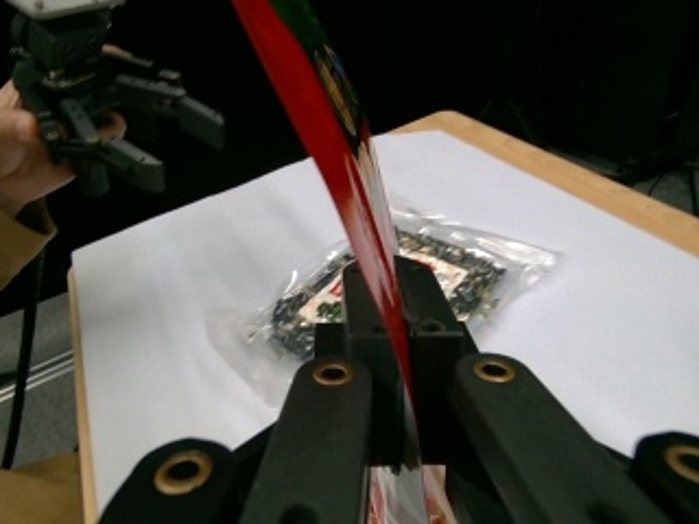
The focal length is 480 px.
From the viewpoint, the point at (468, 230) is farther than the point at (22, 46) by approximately 16 cm.
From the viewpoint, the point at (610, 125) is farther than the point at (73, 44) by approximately 127 cm.
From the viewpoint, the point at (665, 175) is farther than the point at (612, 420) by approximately 131 cm.
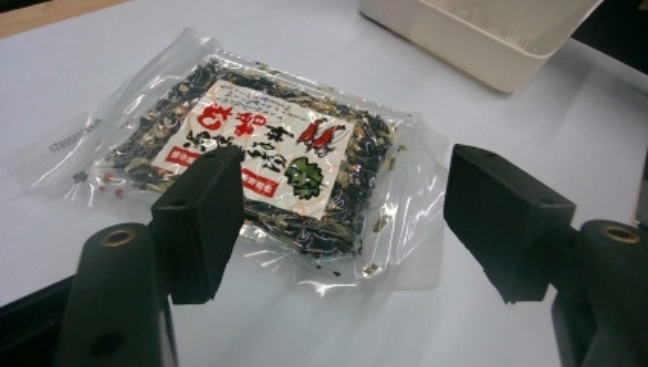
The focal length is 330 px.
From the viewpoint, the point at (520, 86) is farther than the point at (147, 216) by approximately 14 cm.
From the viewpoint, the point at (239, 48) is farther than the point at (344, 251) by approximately 12 cm.
